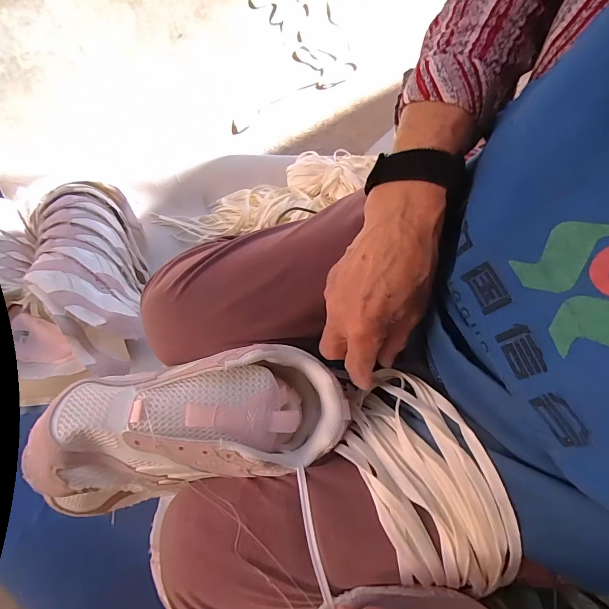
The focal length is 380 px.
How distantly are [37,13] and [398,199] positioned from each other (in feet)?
5.155

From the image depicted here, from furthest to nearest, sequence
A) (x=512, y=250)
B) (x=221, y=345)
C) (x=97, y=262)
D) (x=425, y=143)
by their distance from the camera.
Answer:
1. (x=97, y=262)
2. (x=221, y=345)
3. (x=425, y=143)
4. (x=512, y=250)

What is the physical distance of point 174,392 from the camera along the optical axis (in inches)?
10.62

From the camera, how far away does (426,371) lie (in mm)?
323

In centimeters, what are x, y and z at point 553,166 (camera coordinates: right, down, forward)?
(12.3, -6.8, 18.6)

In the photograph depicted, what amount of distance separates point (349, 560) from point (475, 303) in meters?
0.193

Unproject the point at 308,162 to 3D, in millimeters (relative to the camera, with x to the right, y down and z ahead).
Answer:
(8, -270, 713)

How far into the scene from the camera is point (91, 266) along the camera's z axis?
60.1cm

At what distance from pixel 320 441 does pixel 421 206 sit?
17.9cm

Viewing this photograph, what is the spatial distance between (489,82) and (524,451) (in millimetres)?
237

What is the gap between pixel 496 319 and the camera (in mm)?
226

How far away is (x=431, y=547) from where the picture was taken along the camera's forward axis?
251mm

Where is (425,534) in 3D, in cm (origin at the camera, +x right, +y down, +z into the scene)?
(8.1, 15.4, 25.1)

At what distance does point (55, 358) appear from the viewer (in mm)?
662

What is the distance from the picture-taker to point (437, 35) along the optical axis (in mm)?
246

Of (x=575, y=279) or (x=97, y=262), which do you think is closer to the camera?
(x=575, y=279)

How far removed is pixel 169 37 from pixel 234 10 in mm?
203

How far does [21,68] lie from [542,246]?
4.779 ft

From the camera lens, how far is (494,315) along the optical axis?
0.227 meters

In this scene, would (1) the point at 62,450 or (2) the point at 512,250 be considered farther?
(1) the point at 62,450

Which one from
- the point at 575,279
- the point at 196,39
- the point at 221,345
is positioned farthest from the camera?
the point at 196,39

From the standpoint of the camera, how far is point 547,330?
20.6cm
